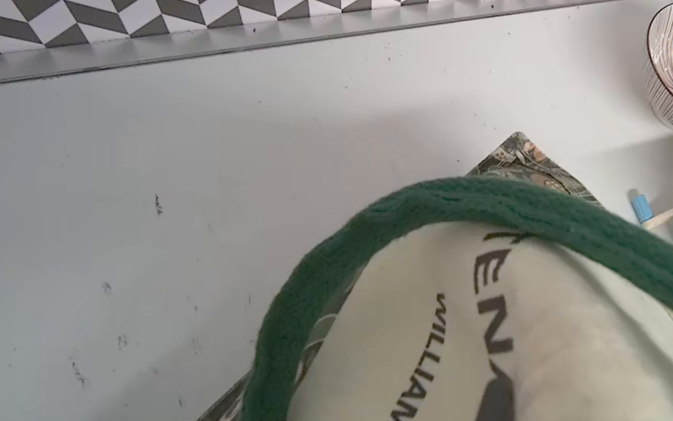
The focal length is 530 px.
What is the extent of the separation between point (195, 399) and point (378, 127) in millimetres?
207

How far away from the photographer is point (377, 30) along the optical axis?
0.450m

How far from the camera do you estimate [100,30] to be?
42.5cm

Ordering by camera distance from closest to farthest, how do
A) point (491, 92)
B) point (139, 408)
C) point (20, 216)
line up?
point (139, 408)
point (20, 216)
point (491, 92)

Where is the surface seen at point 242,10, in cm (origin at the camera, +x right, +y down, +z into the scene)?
(-6.9, -14.8, 43.1)

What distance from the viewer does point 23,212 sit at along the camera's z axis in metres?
0.378

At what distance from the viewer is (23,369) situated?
0.340 metres

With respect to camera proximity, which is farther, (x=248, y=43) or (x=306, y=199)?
(x=248, y=43)

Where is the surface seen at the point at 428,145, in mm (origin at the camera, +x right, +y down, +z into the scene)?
(75, -48, 406)

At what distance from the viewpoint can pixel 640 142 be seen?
1.336 feet

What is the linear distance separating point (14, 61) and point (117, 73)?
0.064m

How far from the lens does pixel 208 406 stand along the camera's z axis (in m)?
0.334

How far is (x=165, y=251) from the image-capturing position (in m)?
0.371

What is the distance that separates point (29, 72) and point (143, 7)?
8.5 centimetres

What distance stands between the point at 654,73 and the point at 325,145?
26.6 centimetres

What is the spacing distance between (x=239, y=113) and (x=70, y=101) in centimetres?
10.9

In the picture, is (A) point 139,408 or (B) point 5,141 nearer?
(A) point 139,408

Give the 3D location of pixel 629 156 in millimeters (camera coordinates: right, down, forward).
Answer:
(249, -41, 401)

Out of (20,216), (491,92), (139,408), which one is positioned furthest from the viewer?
(491,92)

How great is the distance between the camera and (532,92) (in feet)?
1.392

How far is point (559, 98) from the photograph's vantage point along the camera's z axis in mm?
423

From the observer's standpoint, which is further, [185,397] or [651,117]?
[651,117]

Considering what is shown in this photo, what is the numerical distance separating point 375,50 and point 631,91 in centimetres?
23.7
